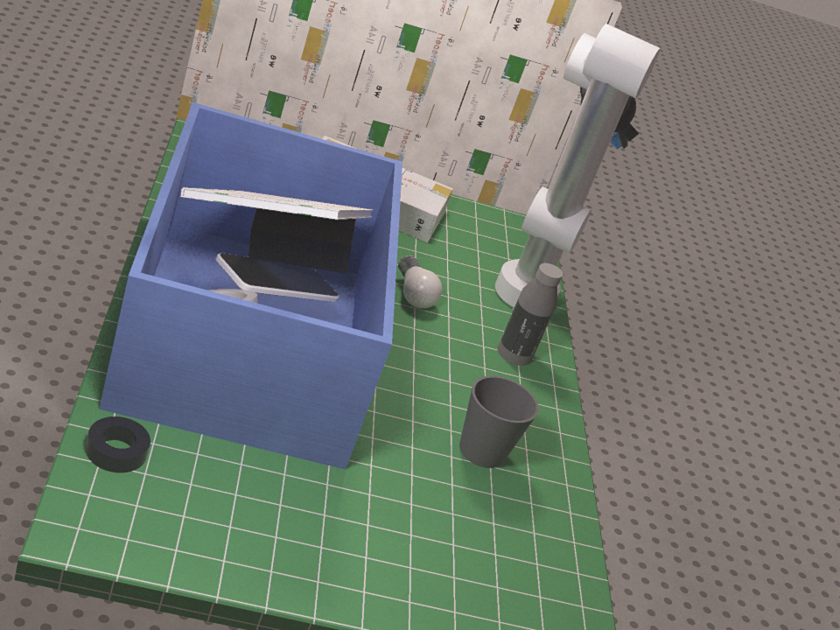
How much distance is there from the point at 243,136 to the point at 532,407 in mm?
477

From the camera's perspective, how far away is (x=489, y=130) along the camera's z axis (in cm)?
204.1

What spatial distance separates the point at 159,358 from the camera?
1.29 m

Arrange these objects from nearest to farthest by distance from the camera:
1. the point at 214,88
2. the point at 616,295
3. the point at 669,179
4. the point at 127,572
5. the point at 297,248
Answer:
the point at 127,572 < the point at 297,248 < the point at 214,88 < the point at 616,295 < the point at 669,179

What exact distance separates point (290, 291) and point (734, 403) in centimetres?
202.6

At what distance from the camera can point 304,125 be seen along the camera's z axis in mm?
2038

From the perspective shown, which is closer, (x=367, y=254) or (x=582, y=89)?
(x=367, y=254)

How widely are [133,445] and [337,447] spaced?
0.686 ft

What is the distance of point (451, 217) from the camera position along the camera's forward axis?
187.0 cm

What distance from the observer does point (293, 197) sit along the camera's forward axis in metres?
1.61

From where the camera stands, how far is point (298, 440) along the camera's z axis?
134.6 centimetres

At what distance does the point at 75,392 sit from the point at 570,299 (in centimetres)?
137.6

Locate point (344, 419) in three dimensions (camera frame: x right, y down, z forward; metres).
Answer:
(-0.077, 0.106, 1.329)

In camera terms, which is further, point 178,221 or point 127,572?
point 178,221

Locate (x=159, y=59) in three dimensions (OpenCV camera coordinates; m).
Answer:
(-0.752, -0.737, 3.770)

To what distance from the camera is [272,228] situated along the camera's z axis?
56.99 inches

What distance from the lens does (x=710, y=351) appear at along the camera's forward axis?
339.6cm
